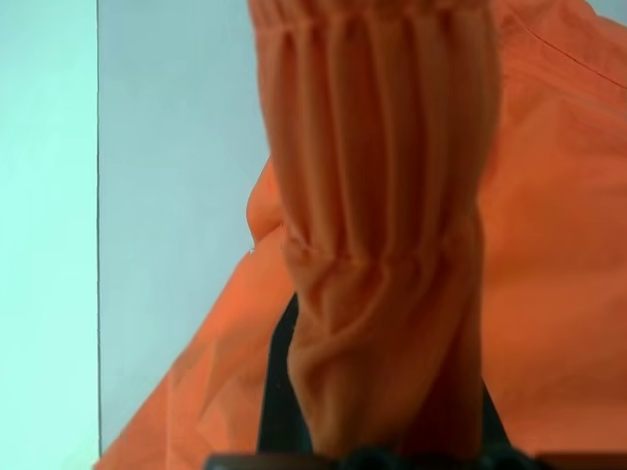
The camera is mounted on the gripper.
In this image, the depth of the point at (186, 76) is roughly 0.30 m.
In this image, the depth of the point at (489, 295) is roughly 0.16 m.
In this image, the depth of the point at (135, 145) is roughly 0.29 m.
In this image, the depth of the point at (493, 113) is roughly 0.09 m.
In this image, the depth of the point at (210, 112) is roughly 0.28 m.
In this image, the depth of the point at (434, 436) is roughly 0.07 m.
